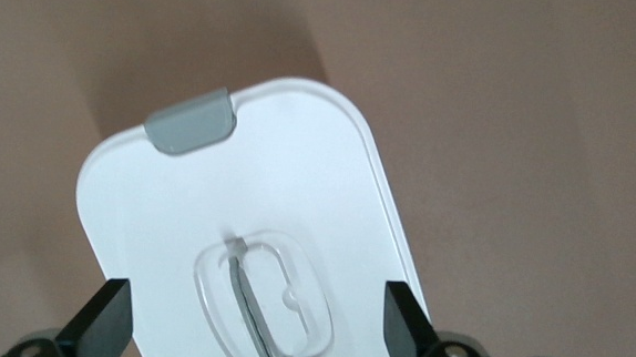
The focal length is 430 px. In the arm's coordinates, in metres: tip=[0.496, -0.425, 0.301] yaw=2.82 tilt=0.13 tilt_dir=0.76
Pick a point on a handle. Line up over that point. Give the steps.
Handle: pixel (253, 316)
Where the gripper would land: (283, 184)
Offset right in the image ~ -0.024 m
Offset up in the image ~ -0.100 m
Image right, in the arm's axes = (cos(yaw), sin(yaw)) = (cos(2.82), sin(2.82)) = (-0.949, 0.316)
Image up, in the arm's axes = (-sin(yaw), cos(yaw)) = (-0.316, -0.949)
Move = offset right * image right + offset up * image up = -0.024 * (-0.949, 0.316) + (-0.100) * (-0.316, -0.949) = (0.054, 0.087) m
Goal = tip + move = (0.496, -0.425) + (0.054, 0.087) = (0.550, -0.338) m
Distance to move = sqrt(0.054**2 + 0.087**2) = 0.102 m
Lined up before moving (within 0.02 m)? 0.102 >= 0.02, so no
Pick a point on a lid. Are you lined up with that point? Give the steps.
Lid: pixel (243, 208)
Where the gripper would land: (283, 184)
Offset right in the image ~ -0.030 m
Offset up in the image ~ -0.020 m
Image right, in the arm's axes = (cos(yaw), sin(yaw)) = (cos(2.82), sin(2.82)) = (-0.949, 0.316)
Image up, in the arm's axes = (-sin(yaw), cos(yaw)) = (-0.316, -0.949)
Move = offset right * image right + offset up * image up = -0.030 * (-0.949, 0.316) + (-0.020) * (-0.316, -0.949) = (0.035, 0.009) m
Goal = tip + move = (0.496, -0.425) + (0.035, 0.009) = (0.531, -0.416) m
Distance to move = sqrt(0.035**2 + 0.009**2) = 0.036 m
Lined up (within 0.02 m)? 0.036 >= 0.02, so no
